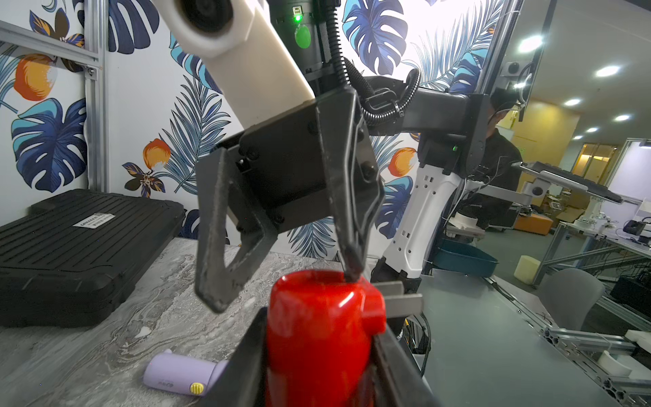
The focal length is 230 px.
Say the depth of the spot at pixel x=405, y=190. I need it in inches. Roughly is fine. The spot at pixel x=405, y=190 sits about 28 in away.
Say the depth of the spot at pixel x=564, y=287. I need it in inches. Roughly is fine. The spot at pixel x=564, y=287 sits about 36 in away.
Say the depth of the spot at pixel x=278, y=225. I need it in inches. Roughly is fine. The spot at pixel x=278, y=225 sits about 6 in away.
